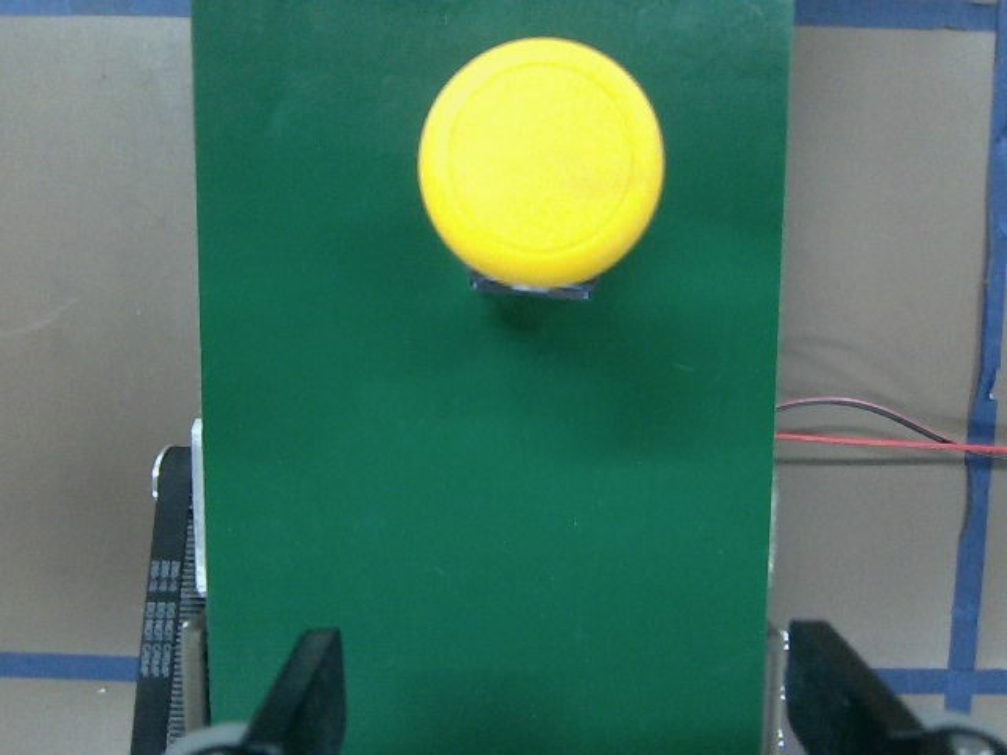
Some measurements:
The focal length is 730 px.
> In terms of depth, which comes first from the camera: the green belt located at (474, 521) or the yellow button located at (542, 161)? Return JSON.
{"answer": "yellow button"}
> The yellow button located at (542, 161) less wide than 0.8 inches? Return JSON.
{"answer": false}
